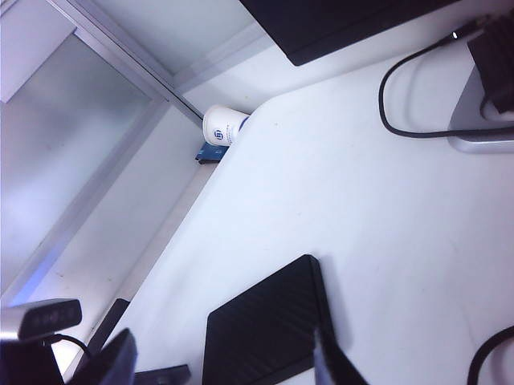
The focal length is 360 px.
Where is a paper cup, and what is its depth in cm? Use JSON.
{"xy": [223, 122], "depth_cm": 61.0}
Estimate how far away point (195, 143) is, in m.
0.759
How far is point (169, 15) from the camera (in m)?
0.553
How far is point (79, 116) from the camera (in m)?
0.649
